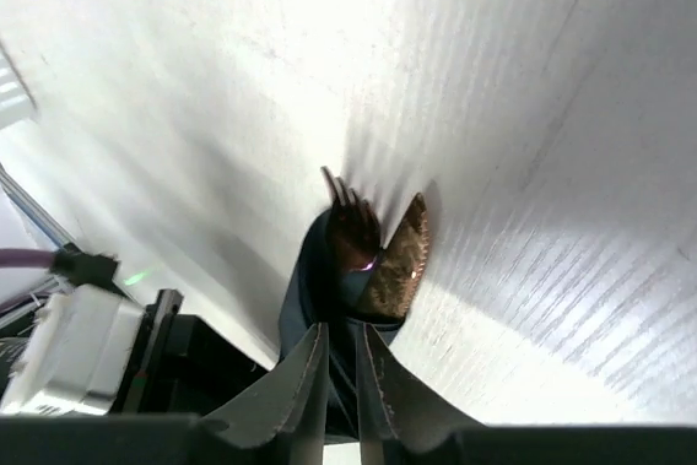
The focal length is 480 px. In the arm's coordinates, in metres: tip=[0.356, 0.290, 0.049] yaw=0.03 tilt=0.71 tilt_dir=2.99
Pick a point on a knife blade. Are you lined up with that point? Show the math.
Knife blade: at (401, 259)
Going straight down, the gripper lands at: (404, 269)
Offset right in the image ≈ -0.002 m
Offset up in the image ≈ 0.003 m
Image right, in the arm's axes = (cos(yaw), sin(yaw)) = (cos(0.03), sin(0.03)) = (1.000, 0.030)
Image up, in the arm's axes = (-sin(yaw), cos(yaw)) = (-0.030, 1.000)
Move = offset right × image right + offset up × image up = -0.002 × (1.000, 0.030) + 0.003 × (-0.030, 1.000) = (-0.002, 0.003) m
New position = tip + move = (0.356, 0.290) + (-0.002, 0.003) = (0.354, 0.293) m
Length of the move = √((-0.002)² + 0.003²) = 0.004 m
Lined up (within 0.02 m)? 0.004 < 0.02, so yes
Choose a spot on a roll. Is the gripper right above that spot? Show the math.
Roll: at (311, 274)
Going straight down, the gripper lands at: (404, 269)
Offset right in the image ≈ -0.033 m
Offset up in the image ≈ -0.014 m
Image right, in the arm's axes = (cos(yaw), sin(yaw)) = (cos(0.03), sin(0.03)) = (1.000, 0.030)
Image up, in the arm's axes = (-sin(yaw), cos(yaw)) = (-0.030, 1.000)
Move = offset right × image right + offset up × image up = -0.033 × (1.000, 0.030) + (-0.014) × (-0.030, 1.000) = (-0.033, -0.015) m
New position = tip + move = (0.356, 0.290) + (-0.033, -0.015) = (0.323, 0.275) m
Length of the move = √((-0.033)² + (-0.015)²) = 0.036 m
Lined up (within 0.02 m)? 0.036 ≥ 0.02, so no
